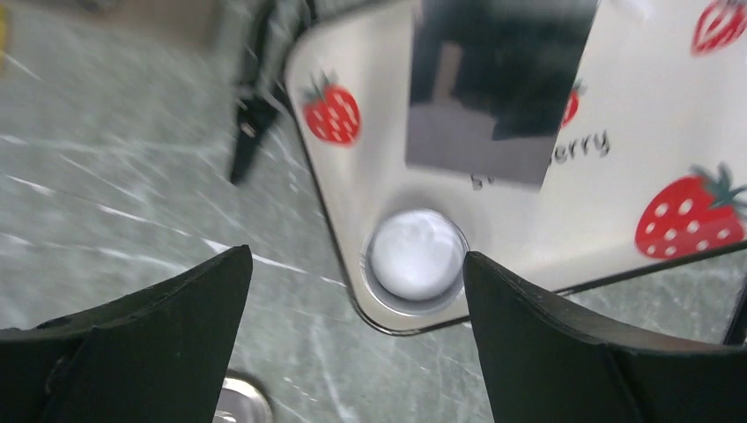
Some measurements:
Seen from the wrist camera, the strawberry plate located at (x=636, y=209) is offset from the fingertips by 209 millimeters right.
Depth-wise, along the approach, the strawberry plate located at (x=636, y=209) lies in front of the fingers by 108 millimeters.
